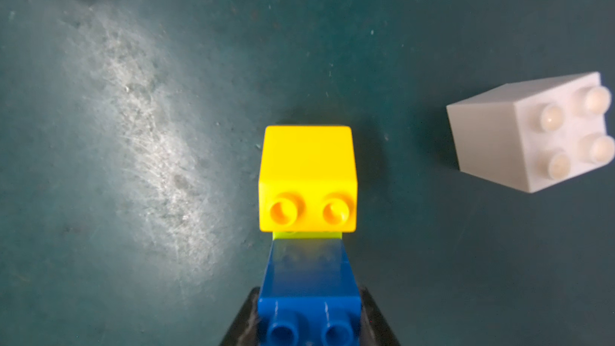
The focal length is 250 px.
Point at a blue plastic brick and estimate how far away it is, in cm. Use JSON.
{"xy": [308, 313], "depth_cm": 7.7}
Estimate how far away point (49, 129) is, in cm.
11.2
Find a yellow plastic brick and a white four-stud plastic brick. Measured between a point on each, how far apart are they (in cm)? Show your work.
Yellow plastic brick: at (308, 172), depth ≈ 9.3 cm
White four-stud plastic brick: at (528, 133), depth ≈ 8.9 cm
Offset in the image plane ≈ 7.9 cm
Depth offset = 9.3 - 8.9 = 0.4 cm
Distance = √(offset in the image plane² + depth offset²) = √(7.9² + 0.4²) = 7.9 cm
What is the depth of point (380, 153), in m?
0.13
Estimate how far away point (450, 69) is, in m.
0.12
